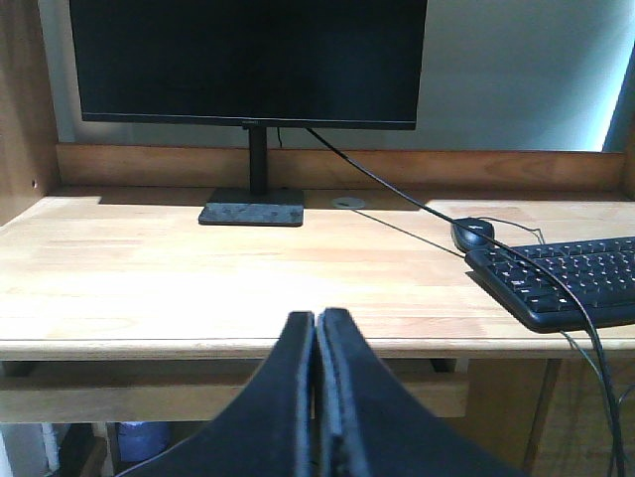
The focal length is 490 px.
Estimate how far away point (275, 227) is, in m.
0.807
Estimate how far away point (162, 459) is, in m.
0.062
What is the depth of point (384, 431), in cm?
6.8
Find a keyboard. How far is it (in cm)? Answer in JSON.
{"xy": [571, 279], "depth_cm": 60.5}
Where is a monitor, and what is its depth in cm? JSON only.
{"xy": [249, 60], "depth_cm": 77.1}
